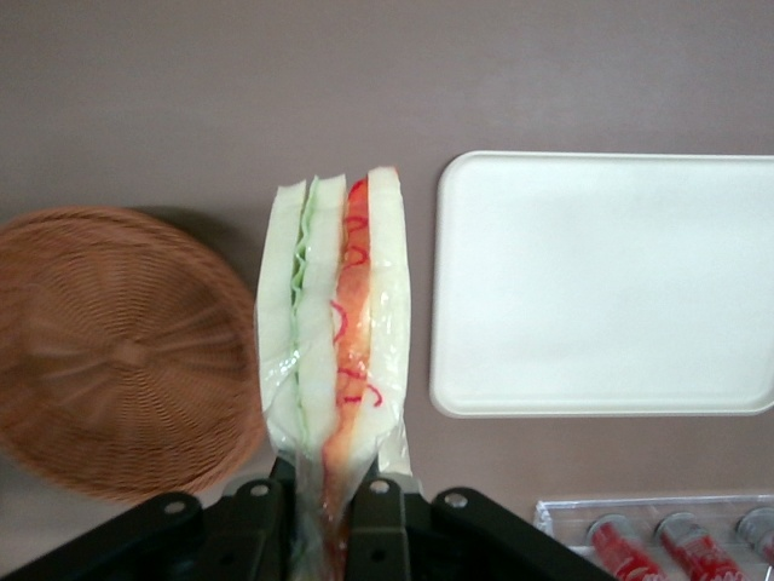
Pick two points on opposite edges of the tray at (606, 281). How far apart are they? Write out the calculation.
True span ≈ 27.0 cm
Edges: (602, 155), (602, 414)
Apparent span = 414 − 155 = 259 px
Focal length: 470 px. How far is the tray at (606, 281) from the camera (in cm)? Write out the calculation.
Distance = focal length × true span ÷ apparent span = 470 × 27.0 ÷ 259 = 49.0 cm
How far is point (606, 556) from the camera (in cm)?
52.4
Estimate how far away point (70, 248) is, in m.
0.42
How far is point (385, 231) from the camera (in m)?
0.16
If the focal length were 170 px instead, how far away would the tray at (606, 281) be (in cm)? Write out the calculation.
Distance = focal length × true span ÷ apparent span = 170 × 27.0 ÷ 259 = 17.7 cm
